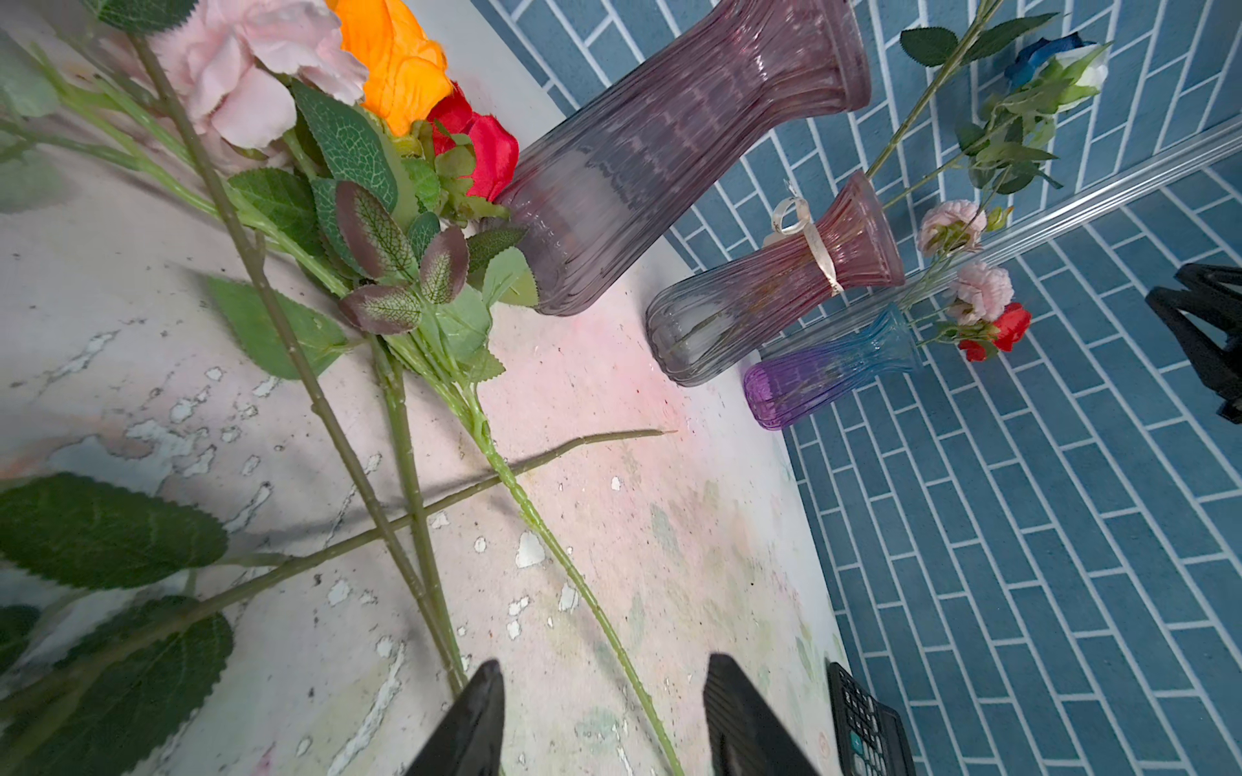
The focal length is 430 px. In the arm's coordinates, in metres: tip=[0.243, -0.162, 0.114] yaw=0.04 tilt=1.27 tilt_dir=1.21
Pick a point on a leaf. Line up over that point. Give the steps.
Leaf: pixel (92, 535)
Spot straight below the gripper: (351, 706)
Offset right in the image ≈ -0.081 m
Offset up in the image ≈ 0.025 m
Image right, in the arm's axes = (cos(yaw), sin(yaw)) = (cos(0.04), sin(0.04)) = (0.999, 0.040)
Image up, in the arm's axes = (-sin(yaw), cos(yaw)) = (-0.040, 0.999)
Move = offset right × image right + offset up × image up = -0.081 × (0.999, 0.040) + 0.025 × (-0.040, 0.999) = (-0.082, 0.022) m
New position = tip + move = (0.243, -0.162) + (-0.082, 0.022) = (0.161, -0.140) m
Length of the move = √((-0.082)² + 0.022²) = 0.085 m
Already lined up (within 0.02 m)? 0.085 ≥ 0.02, so no
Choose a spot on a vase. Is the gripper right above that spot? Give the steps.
Vase: pixel (770, 63)
Spot straight below the gripper: (351, 706)
Offset right in the image ≈ 0.032 m
Offset up in the image ≈ 0.245 m
Image right, in the arm's axes = (cos(yaw), sin(yaw)) = (cos(0.04), sin(0.04)) = (0.999, 0.040)
Image up, in the arm's axes = (-sin(yaw), cos(yaw)) = (-0.040, 0.999)
Move = offset right × image right + offset up × image up = 0.032 × (0.999, 0.040) + 0.245 × (-0.040, 0.999) = (0.022, 0.246) m
New position = tip + move = (0.243, -0.162) + (0.022, 0.246) = (0.265, 0.084) m
Length of the move = √(0.022² + 0.246²) = 0.247 m
Lined up (within 0.02 m)? 0.247 ≥ 0.02, so no
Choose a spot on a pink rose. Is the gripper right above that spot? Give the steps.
Pink rose: pixel (235, 36)
Spot straight below the gripper: (351, 706)
Offset right in the image ≈ -0.117 m
Offset up in the image ≈ 0.166 m
Image right, in the arm's axes = (cos(yaw), sin(yaw)) = (cos(0.04), sin(0.04)) = (0.999, 0.040)
Image up, in the arm's axes = (-sin(yaw), cos(yaw)) = (-0.040, 0.999)
Move = offset right × image right + offset up × image up = -0.117 × (0.999, 0.040) + 0.166 × (-0.040, 0.999) = (-0.124, 0.161) m
New position = tip + move = (0.243, -0.162) + (-0.124, 0.161) = (0.119, -0.001) m
Length of the move = √((-0.124)² + 0.161²) = 0.203 m
Lined up (within 0.02 m)? 0.203 ≥ 0.02, so no
